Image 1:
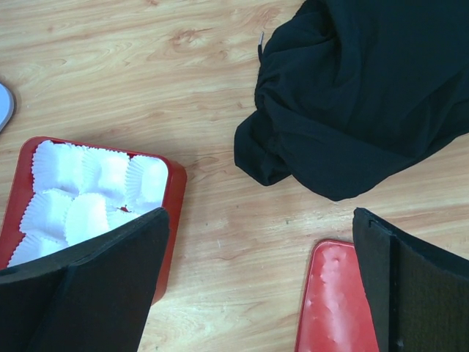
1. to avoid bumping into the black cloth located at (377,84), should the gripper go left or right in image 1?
left
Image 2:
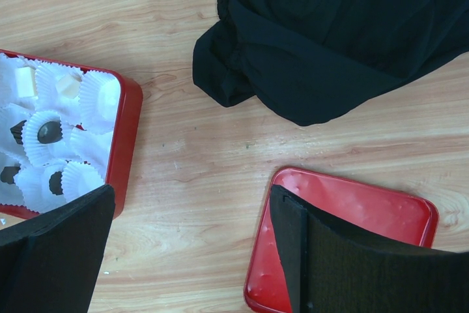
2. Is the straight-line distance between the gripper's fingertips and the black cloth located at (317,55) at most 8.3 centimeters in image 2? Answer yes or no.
no
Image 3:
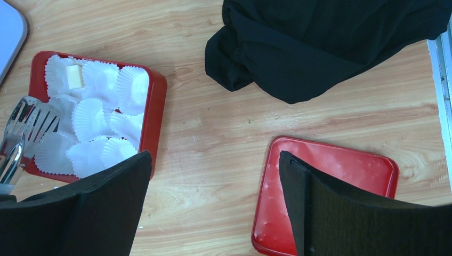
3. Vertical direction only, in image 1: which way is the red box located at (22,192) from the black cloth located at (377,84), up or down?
down
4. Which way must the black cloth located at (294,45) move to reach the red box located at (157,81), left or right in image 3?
left
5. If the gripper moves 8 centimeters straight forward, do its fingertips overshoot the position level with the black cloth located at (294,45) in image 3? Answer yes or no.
no
